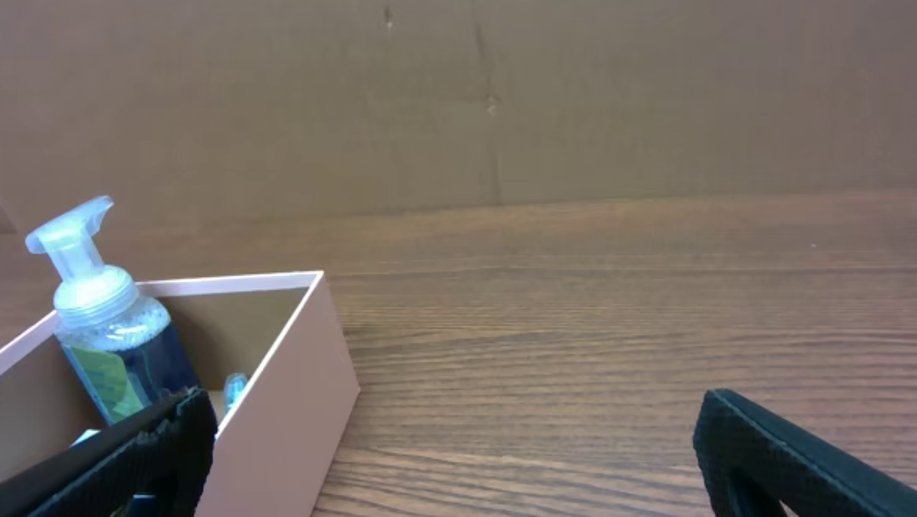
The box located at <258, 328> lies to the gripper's left.
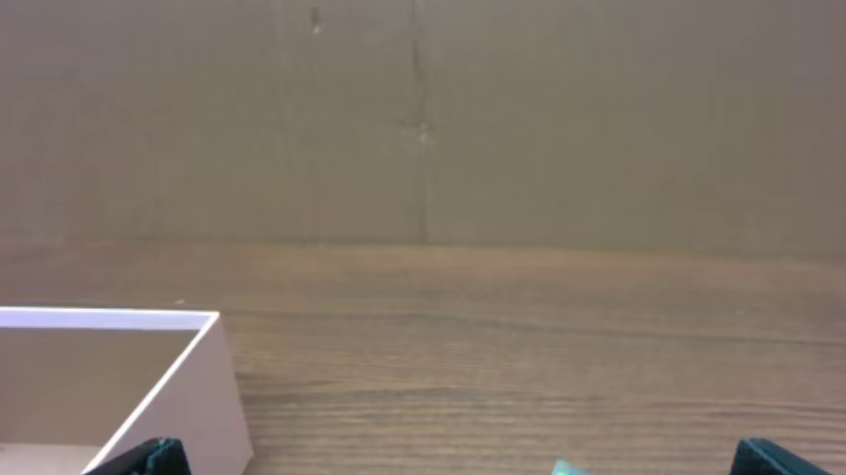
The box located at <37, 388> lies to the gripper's left.
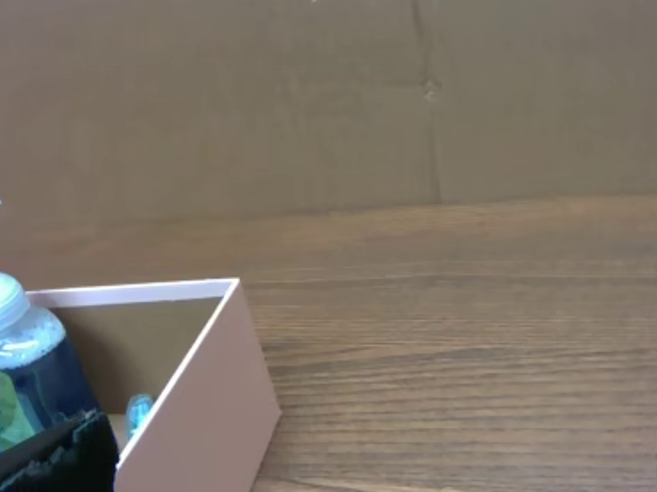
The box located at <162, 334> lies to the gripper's left.
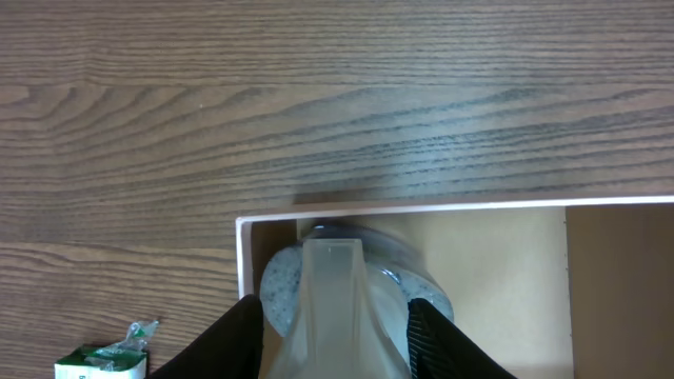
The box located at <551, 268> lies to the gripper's right.
